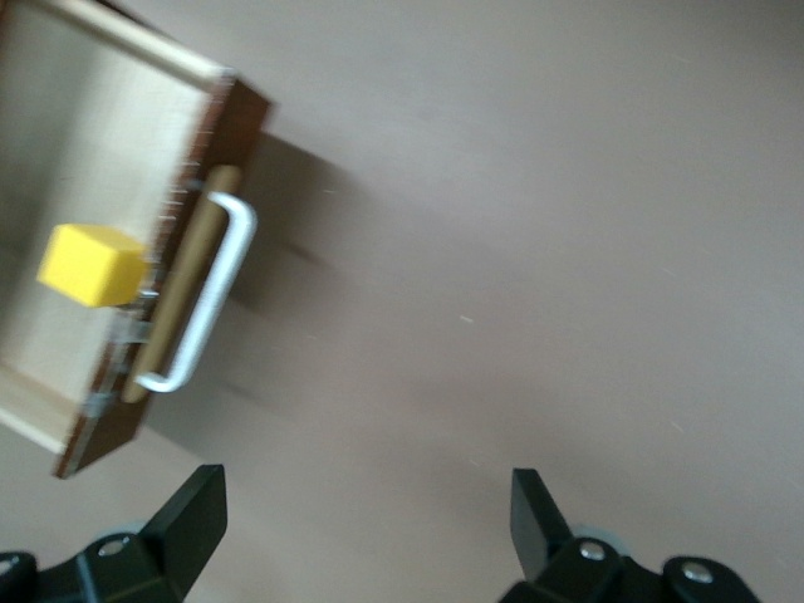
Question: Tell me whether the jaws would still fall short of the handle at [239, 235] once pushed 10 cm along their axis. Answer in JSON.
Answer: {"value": true}

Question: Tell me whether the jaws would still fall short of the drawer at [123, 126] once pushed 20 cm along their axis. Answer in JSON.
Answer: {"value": true}

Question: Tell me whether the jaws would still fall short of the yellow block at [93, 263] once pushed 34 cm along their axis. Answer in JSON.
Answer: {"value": false}

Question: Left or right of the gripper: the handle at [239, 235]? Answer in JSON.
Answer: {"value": "left"}

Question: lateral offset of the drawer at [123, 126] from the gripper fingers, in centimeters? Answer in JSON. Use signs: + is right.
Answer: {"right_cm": -21.8}

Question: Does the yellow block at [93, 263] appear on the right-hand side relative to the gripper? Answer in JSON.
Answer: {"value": false}

